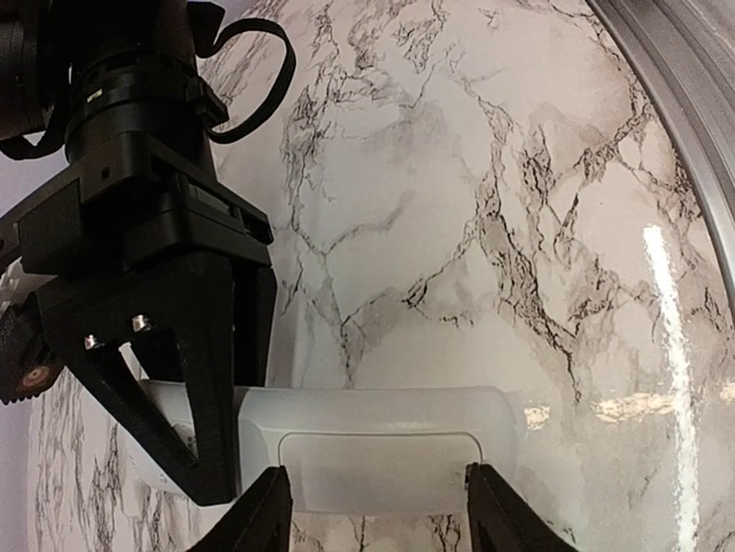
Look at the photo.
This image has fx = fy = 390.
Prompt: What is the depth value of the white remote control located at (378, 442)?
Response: About 4.2in from the camera.

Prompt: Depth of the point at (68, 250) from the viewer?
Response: Around 2.9in.

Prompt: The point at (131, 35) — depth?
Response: I'd estimate 4.0in.

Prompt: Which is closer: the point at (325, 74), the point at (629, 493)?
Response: Closer: the point at (629, 493)

